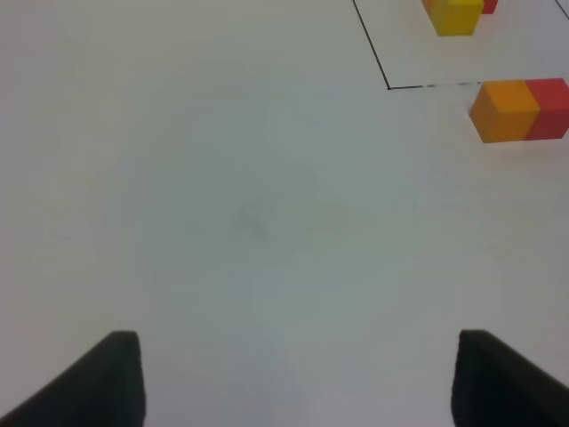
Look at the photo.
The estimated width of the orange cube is 6 centimeters.
